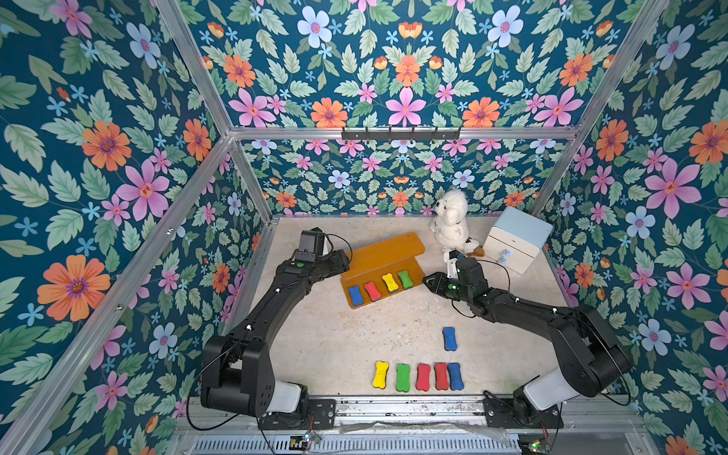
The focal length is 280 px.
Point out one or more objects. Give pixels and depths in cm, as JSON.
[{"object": "blue eraser upper shelf", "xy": [456, 382], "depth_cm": 78.8}, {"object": "large cream plush dog", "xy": [450, 223], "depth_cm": 99.0}]
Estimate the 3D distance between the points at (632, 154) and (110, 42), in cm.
128.2
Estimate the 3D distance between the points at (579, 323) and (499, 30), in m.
0.749
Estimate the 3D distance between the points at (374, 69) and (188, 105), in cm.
54.2
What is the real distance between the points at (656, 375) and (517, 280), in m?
0.426
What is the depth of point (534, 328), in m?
0.549
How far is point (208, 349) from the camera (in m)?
0.426
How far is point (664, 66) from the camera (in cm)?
68.4
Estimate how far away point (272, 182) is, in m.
1.137
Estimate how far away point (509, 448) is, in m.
0.706
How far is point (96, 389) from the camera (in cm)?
54.4
